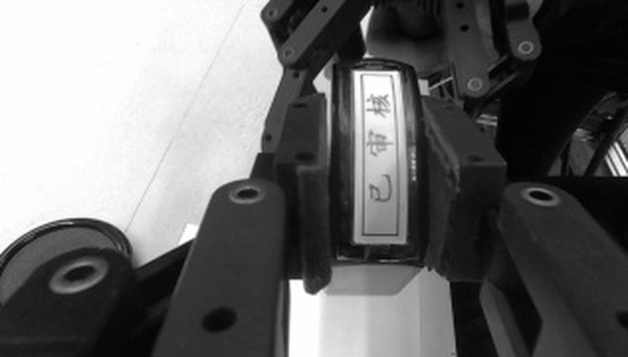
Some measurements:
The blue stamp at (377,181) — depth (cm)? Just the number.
8.8
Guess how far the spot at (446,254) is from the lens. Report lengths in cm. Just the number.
8.7
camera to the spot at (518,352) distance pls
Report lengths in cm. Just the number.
7.0
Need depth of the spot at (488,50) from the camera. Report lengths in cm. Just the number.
16.3
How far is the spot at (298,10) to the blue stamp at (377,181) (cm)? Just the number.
11.8
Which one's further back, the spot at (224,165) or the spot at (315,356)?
spot at (224,165)
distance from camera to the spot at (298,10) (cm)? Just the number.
18.1
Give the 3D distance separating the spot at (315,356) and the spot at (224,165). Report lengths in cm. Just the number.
14.5
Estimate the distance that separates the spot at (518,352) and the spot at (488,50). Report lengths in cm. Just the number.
12.6
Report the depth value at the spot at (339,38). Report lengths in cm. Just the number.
17.8
